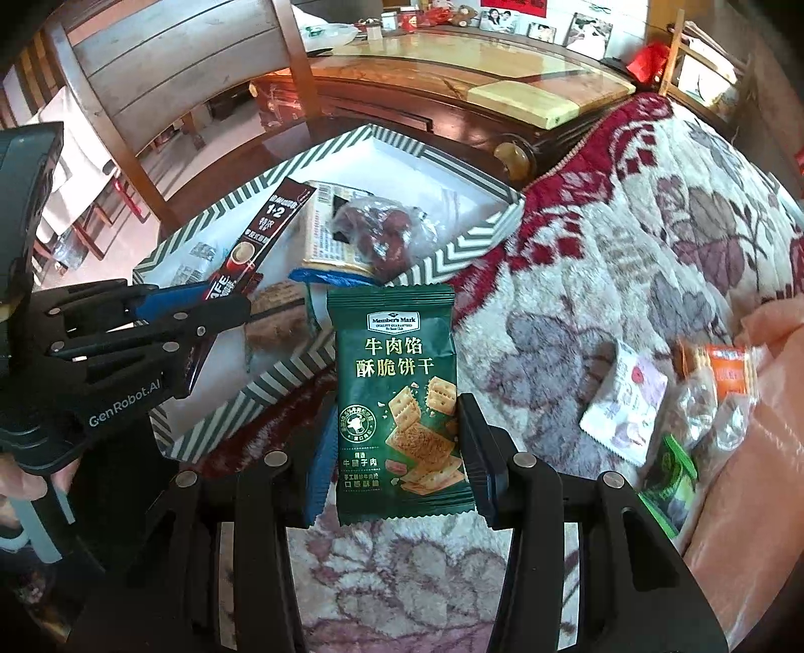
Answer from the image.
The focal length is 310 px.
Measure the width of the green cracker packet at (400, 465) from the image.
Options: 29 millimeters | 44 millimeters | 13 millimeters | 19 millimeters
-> 44 millimeters
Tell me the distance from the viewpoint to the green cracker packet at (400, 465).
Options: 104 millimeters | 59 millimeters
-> 104 millimeters
